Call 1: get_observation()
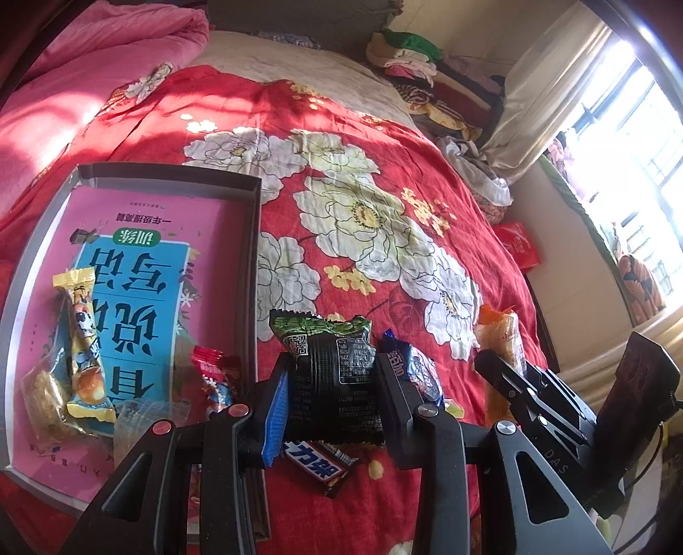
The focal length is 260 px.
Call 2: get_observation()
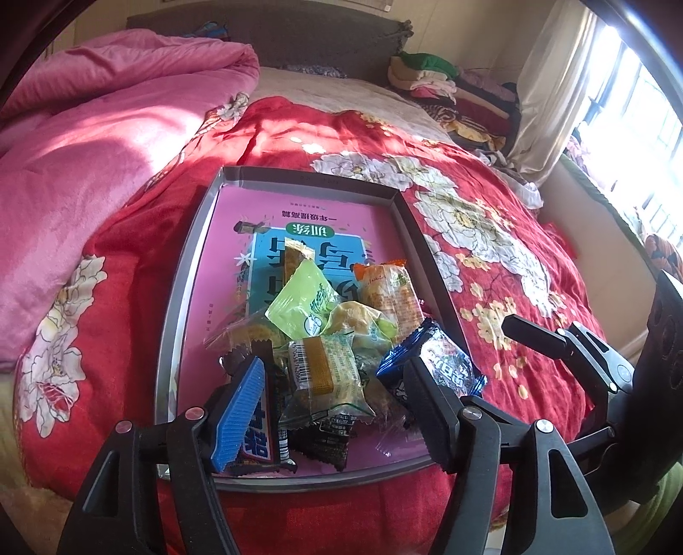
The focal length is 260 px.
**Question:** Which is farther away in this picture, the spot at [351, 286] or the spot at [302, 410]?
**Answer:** The spot at [351, 286].

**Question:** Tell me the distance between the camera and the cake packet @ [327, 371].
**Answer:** About 122 mm.

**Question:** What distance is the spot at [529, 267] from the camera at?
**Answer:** About 336 mm.

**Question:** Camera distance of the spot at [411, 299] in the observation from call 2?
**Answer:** About 211 mm.

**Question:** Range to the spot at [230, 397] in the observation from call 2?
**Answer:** About 83 mm.

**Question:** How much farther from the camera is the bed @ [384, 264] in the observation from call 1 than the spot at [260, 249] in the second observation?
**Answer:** 38 mm.

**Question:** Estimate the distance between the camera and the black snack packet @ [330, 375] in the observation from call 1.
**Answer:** About 103 mm.

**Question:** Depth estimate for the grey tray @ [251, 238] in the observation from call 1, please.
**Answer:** About 210 mm.

